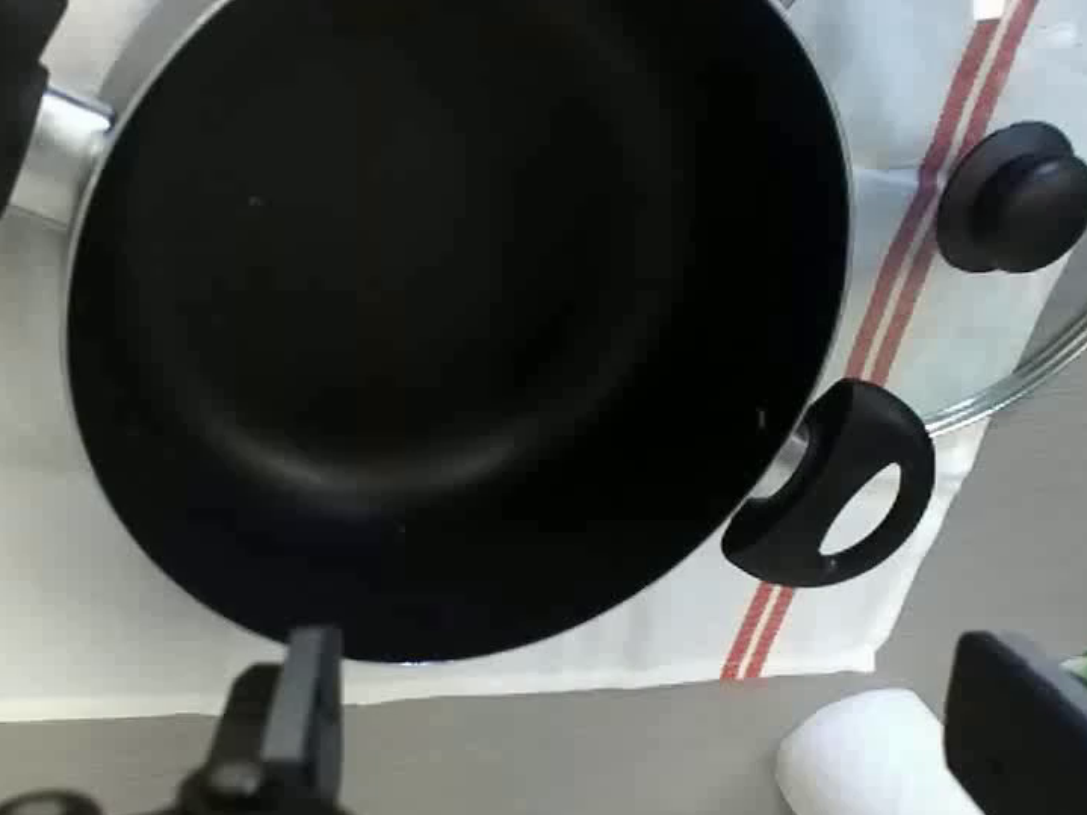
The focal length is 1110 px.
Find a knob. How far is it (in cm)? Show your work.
Position in the image: (1021, 204)
Edge pixels: (1016, 123), (1016, 272)
Apparent size = 272 − 123 = 149 px
Real size ≈ 6.2 cm
Depth = focal length × real size ÷ apparent size = 1110 × 6.2 ÷ 149 = 46.2 cm
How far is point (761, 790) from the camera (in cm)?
66.6
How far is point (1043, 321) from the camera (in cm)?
52.2
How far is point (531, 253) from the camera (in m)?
0.44
